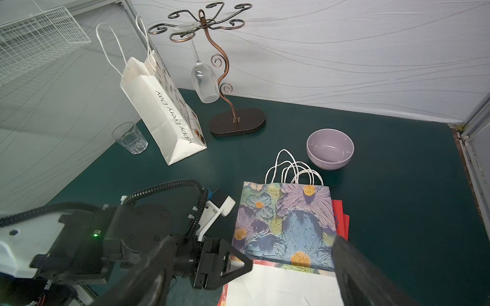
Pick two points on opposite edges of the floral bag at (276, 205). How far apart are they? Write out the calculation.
Physical size ≈ 20.7 cm
Edge pixels: (240, 199), (333, 216)
Size in the image = √((333 - 240)² + (216 - 199)²) = 95 px
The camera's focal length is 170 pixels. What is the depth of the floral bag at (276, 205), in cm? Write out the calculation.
Distance from the camera = focal length × physical size / size in the image = 170 × 20.7 / 95 = 37.0 cm
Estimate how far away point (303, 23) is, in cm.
52.1
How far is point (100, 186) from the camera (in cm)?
57.5
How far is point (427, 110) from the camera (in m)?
0.521
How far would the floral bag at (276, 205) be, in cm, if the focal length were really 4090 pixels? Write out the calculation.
Distance from the camera = focal length × physical size / size in the image = 4090 × 20.7 / 95 = 891.2 cm
